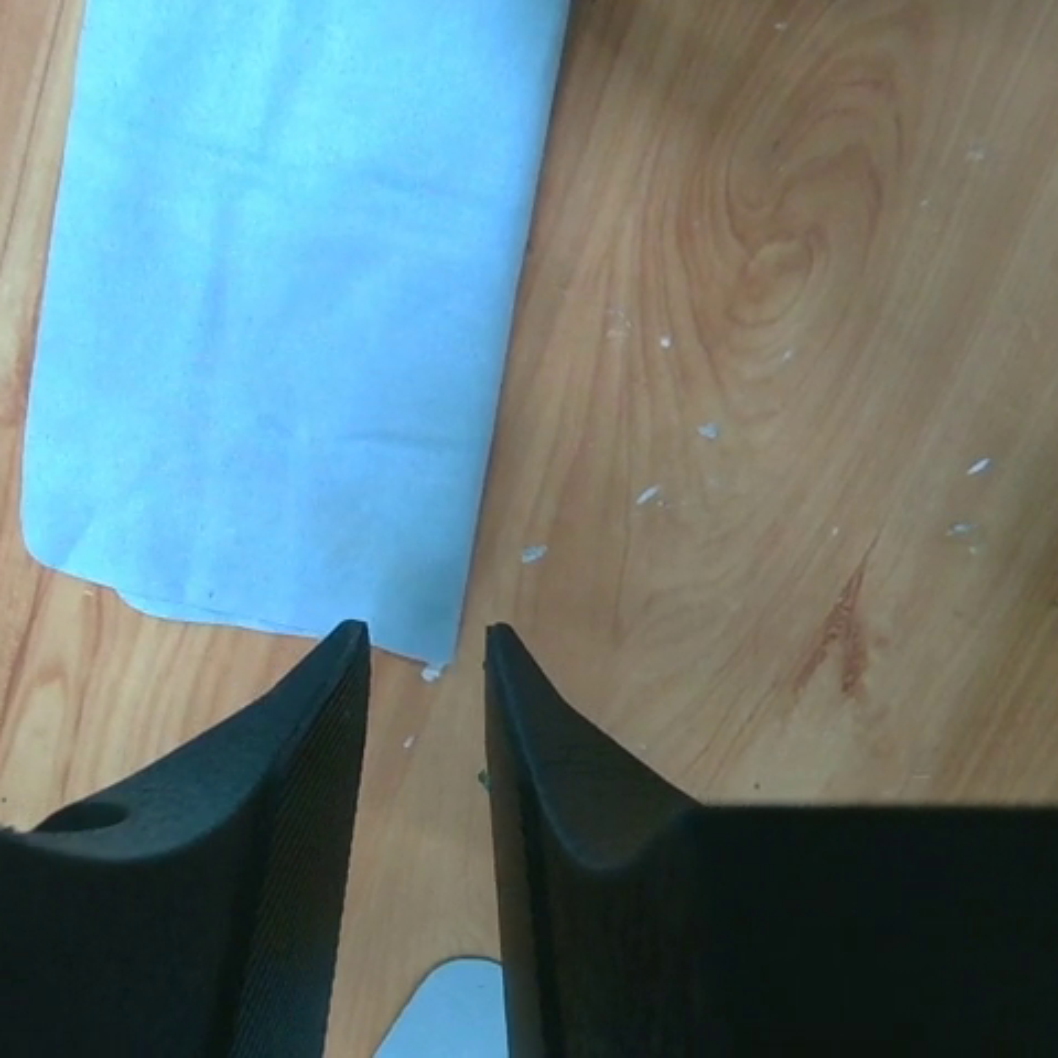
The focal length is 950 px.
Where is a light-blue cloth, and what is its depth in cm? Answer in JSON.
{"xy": [303, 164], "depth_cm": 14.3}
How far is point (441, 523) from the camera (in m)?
0.158
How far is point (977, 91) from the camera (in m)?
0.139
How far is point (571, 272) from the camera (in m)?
0.147
